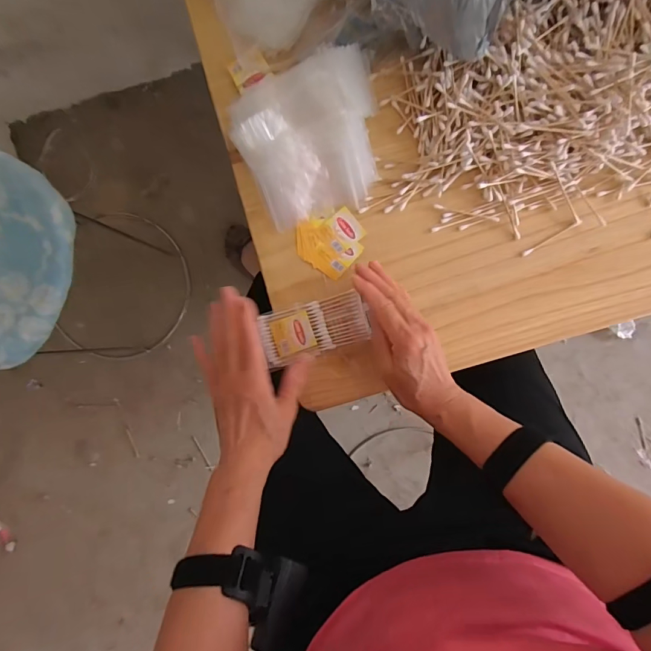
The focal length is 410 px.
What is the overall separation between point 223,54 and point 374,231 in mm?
261

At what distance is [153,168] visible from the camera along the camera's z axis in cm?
95.0

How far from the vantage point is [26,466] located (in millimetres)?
909

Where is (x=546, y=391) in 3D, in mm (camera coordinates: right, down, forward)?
(272, 82, 513)

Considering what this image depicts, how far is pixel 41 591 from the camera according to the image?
3.023ft

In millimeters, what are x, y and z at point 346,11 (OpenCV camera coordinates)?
(23, -339, 447)

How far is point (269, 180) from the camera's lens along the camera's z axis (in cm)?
42.3

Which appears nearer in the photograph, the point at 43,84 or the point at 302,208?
the point at 302,208

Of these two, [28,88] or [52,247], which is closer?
[52,247]

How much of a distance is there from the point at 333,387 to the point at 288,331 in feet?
0.256

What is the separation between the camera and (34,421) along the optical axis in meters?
0.910

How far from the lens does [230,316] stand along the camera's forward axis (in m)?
0.396

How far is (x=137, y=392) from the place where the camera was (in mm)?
945

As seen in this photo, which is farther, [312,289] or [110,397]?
[110,397]

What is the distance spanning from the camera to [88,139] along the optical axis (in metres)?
0.933

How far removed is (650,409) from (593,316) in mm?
660

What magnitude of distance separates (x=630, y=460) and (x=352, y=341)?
82.9 centimetres

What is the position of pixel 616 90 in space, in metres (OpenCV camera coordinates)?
(0.281, -0.227, 0.406)

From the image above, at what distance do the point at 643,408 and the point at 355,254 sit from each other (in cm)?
85.4

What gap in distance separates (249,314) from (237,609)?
0.792 feet

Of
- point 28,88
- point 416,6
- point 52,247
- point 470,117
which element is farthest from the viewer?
point 28,88

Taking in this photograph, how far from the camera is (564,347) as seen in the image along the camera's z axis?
910mm

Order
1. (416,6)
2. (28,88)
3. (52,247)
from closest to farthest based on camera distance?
(416,6)
(52,247)
(28,88)
